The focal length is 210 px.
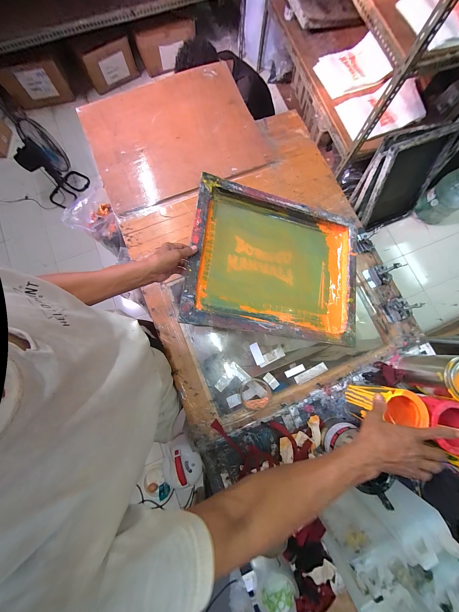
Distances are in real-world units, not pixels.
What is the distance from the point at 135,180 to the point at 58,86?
5.060ft

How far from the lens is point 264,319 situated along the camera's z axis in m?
0.567

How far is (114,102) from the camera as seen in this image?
2.450 ft

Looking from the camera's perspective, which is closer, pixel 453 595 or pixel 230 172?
pixel 453 595

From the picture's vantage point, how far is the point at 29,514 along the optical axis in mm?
152

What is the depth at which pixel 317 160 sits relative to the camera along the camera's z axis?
0.763 m

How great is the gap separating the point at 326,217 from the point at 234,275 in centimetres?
34.8

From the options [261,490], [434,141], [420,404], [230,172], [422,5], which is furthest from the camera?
[434,141]

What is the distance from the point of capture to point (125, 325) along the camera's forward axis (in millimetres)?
426

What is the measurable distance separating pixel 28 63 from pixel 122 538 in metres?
2.340

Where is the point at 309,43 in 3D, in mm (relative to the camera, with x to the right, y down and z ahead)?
(498, -1631, 1354)

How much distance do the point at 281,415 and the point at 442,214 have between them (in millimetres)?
1804

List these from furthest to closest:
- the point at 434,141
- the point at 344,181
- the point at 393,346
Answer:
the point at 344,181 > the point at 434,141 > the point at 393,346

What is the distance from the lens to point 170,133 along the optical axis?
2.413 feet

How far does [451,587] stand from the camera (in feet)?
1.090

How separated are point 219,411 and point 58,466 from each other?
0.440 m

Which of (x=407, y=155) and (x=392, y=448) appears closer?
(x=392, y=448)

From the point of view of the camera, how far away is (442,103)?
1183mm

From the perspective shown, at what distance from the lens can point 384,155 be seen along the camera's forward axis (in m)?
1.192

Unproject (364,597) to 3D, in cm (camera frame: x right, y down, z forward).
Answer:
(23.1, 50.1, 33.1)

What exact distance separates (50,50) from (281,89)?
5.211 ft

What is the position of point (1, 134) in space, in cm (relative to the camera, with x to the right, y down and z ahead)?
(-157.6, -117.0, 148.6)

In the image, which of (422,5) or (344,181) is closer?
(422,5)
